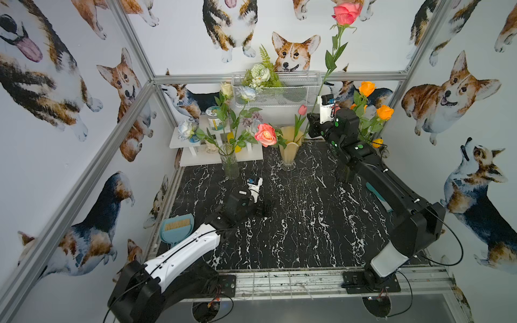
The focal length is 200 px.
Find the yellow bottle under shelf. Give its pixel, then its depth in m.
(237, 149), 1.154 m
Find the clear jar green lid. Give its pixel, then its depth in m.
(214, 122), 0.933 m
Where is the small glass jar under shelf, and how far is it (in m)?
(209, 148), 1.174 m
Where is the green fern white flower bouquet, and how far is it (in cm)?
(262, 75), 78.9 cm
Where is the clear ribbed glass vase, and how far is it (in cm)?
(231, 169), 101.1 cm
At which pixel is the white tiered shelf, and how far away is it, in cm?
(213, 140), 89.0 cm
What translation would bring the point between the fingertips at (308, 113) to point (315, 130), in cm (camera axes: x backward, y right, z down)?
7.3, 1.1, 7.3
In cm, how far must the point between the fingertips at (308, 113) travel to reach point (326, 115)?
10.9
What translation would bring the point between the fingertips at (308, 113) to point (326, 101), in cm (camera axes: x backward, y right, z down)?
13.2, 3.3, -1.0
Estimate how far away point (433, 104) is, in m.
0.837
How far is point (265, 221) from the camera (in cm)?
91.8
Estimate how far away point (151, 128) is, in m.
0.935
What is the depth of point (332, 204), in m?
0.972
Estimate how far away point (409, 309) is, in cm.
71.0
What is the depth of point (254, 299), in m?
0.735
